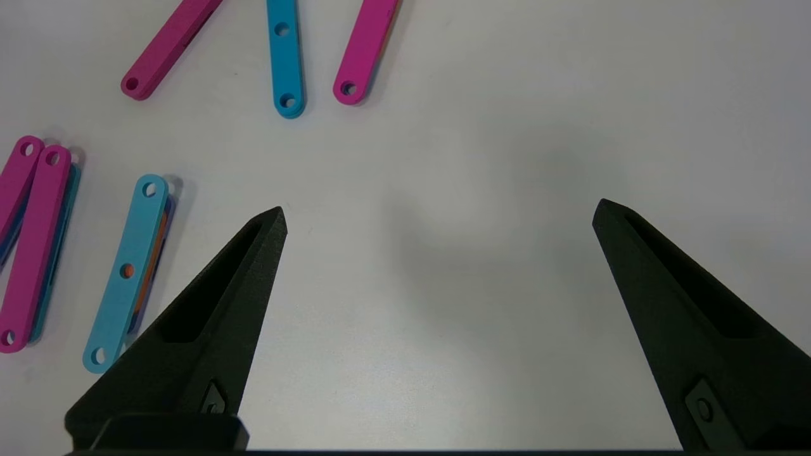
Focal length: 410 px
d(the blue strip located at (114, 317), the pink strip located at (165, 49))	0.172 meters.
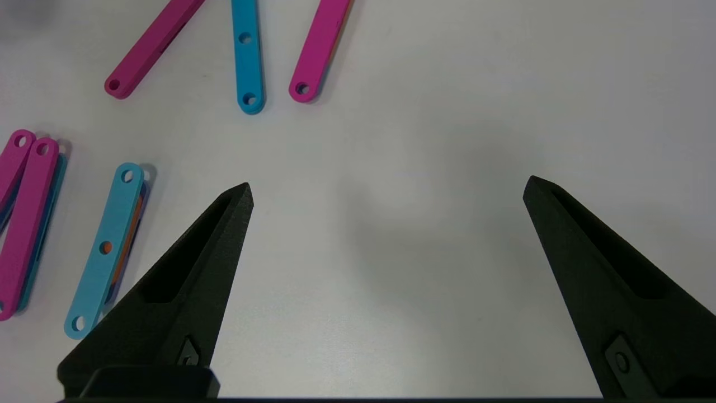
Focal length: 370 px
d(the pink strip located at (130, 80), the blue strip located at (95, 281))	0.147 meters.
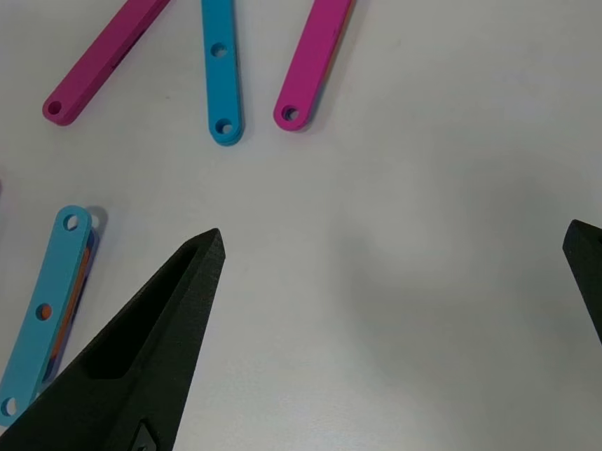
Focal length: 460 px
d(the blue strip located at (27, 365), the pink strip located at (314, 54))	0.225 meters.
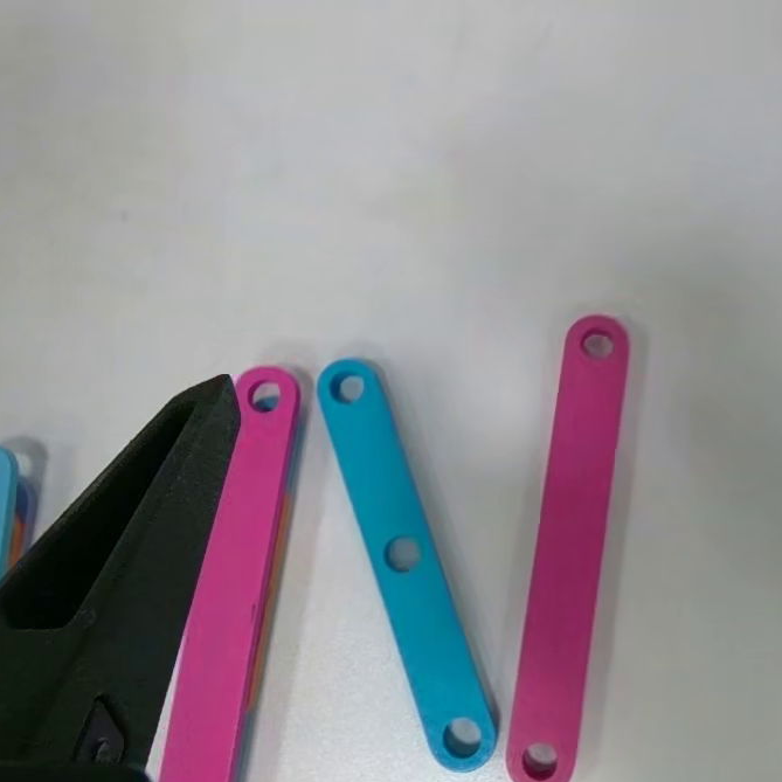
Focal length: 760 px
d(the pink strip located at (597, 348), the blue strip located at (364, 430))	0.070 meters.
